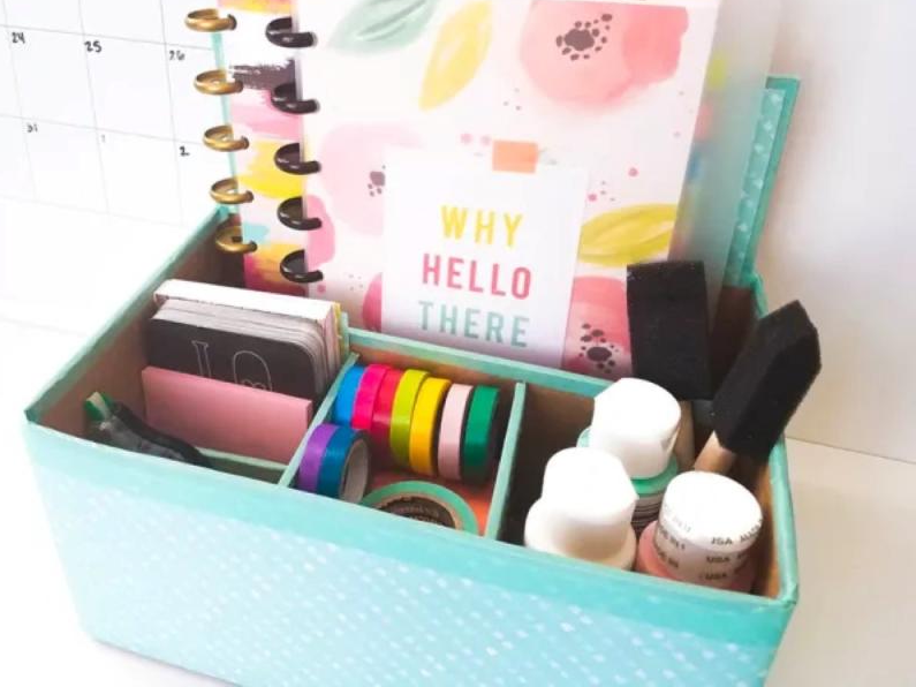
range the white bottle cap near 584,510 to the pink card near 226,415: 17.3 centimeters.
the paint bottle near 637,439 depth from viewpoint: 48.1 centimeters.
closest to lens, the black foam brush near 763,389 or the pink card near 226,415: The black foam brush.
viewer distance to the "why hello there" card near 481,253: 54.7 centimeters.
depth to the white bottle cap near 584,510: 45.1 centimeters.
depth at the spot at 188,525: 48.1 centimeters.
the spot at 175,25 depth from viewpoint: 62.7 centimeters.
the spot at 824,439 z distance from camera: 62.2 centimeters.
